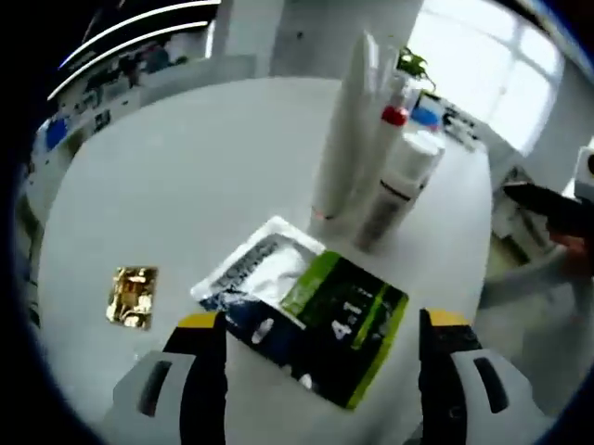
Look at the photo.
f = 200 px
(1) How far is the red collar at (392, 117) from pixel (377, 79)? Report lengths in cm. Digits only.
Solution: 5.1
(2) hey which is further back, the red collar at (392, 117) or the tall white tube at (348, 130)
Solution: red collar
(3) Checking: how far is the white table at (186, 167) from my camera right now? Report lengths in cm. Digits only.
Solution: 24.0
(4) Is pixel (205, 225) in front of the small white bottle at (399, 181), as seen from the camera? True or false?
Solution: false
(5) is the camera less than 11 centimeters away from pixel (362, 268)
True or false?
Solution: false
